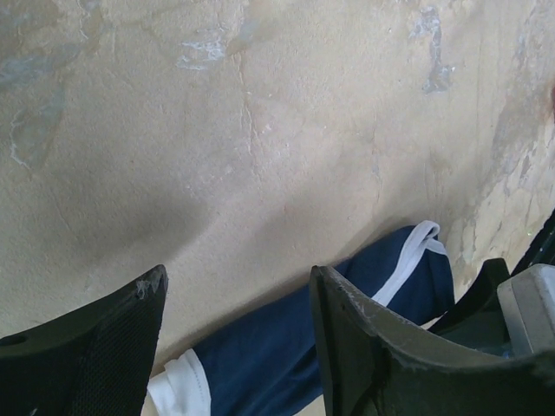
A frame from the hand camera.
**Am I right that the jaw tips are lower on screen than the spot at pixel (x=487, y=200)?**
yes

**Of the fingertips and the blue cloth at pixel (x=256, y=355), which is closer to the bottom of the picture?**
the blue cloth at pixel (x=256, y=355)

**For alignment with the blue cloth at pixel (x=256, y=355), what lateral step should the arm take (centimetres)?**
0.3 cm right

